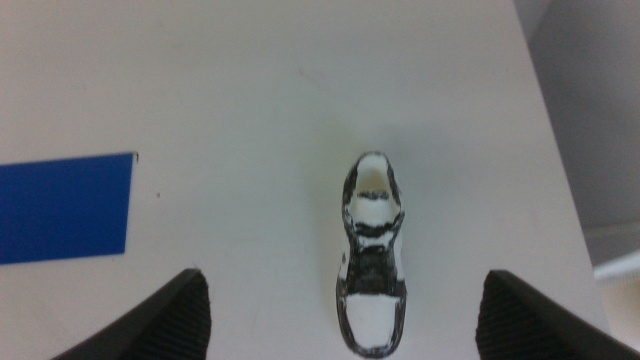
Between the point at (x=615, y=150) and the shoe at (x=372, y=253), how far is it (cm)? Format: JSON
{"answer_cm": 38.2}
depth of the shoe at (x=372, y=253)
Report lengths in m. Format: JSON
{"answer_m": 0.320}
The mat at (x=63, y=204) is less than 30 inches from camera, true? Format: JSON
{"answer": true}
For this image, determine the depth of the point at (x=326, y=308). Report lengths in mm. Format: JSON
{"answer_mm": 361}
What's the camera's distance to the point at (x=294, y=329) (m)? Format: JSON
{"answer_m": 0.357}
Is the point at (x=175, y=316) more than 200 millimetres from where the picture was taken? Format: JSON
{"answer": false}
